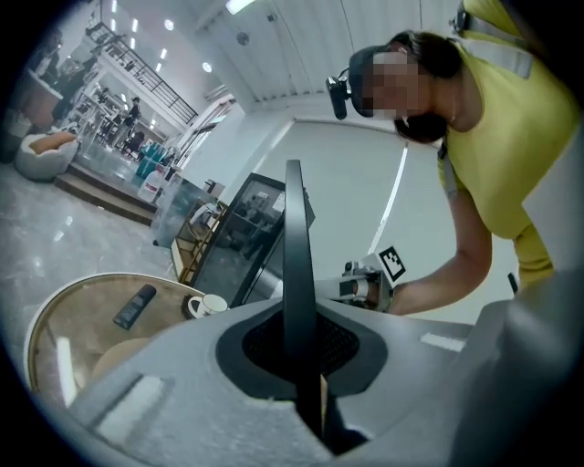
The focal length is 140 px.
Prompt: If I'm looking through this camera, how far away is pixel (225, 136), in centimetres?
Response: 228.0 centimetres

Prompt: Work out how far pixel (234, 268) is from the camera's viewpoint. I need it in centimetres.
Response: 64.9 centimetres

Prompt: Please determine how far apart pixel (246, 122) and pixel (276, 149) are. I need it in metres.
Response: 1.092 metres

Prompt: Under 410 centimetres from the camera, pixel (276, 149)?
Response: yes

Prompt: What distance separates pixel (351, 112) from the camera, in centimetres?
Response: 141.3 centimetres

